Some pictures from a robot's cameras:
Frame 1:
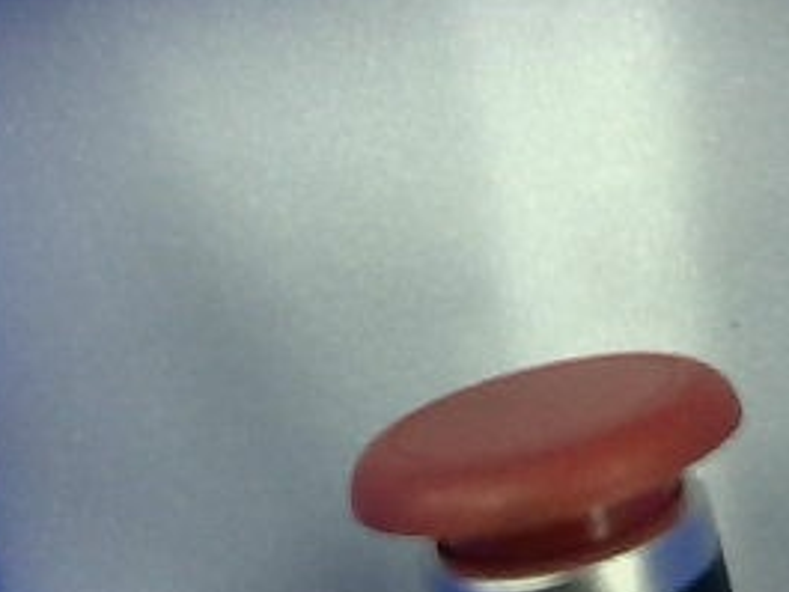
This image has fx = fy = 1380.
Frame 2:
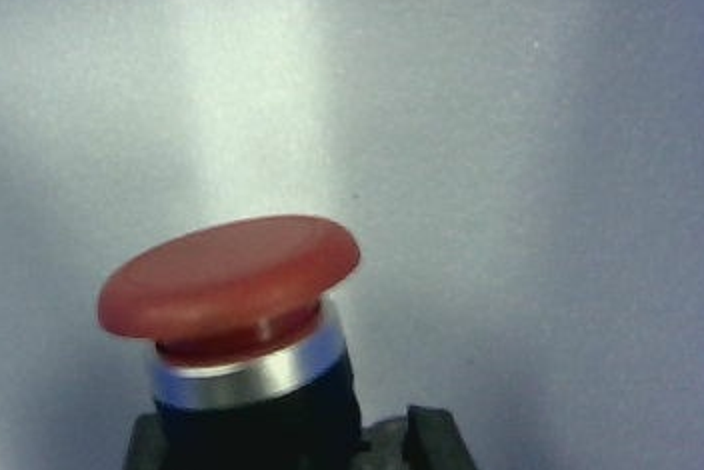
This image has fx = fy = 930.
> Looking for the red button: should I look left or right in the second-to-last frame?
Right
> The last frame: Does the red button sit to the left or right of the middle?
Left
